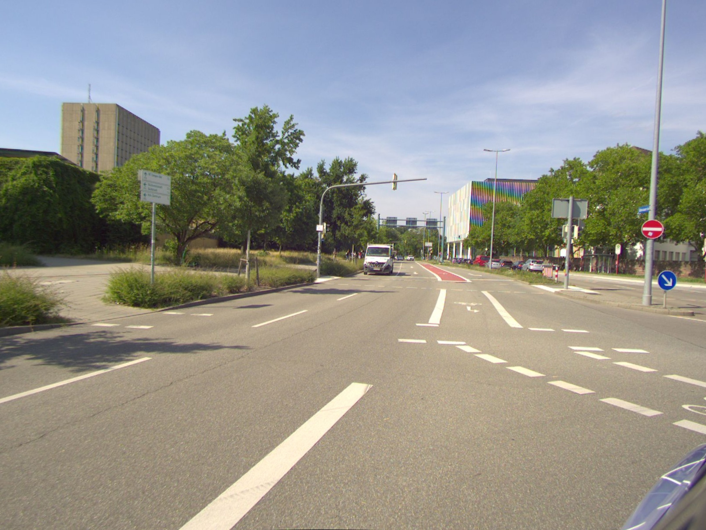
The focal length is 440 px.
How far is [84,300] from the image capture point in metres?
10.7

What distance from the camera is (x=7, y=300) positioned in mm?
7309

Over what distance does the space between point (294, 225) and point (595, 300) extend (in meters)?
27.7

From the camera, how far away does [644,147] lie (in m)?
65.8

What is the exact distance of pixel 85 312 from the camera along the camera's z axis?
9.19 m

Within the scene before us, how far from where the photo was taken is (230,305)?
39.3ft

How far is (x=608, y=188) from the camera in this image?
7013 cm

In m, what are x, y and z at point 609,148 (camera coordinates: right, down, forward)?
(36.36, -15.97, 64.91)

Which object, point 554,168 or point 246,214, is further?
point 554,168

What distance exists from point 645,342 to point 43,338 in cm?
1043

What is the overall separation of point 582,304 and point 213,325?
486 inches

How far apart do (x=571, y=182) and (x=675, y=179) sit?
1407 cm

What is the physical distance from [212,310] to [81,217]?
896 inches

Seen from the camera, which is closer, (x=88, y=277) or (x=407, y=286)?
(x=88, y=277)

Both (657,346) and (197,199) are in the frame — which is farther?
(197,199)

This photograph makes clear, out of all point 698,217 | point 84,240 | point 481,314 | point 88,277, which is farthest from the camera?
point 698,217

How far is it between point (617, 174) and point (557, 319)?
6251cm

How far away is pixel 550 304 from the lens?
14.9 metres

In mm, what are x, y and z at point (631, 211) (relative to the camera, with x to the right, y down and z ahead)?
(34318, -6389, 56648)

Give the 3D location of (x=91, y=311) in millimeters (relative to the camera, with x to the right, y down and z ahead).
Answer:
(-5852, 1002, 9427)

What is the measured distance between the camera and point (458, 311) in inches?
480

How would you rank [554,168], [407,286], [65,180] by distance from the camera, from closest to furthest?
[407,286] → [65,180] → [554,168]

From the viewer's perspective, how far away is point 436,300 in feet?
50.6
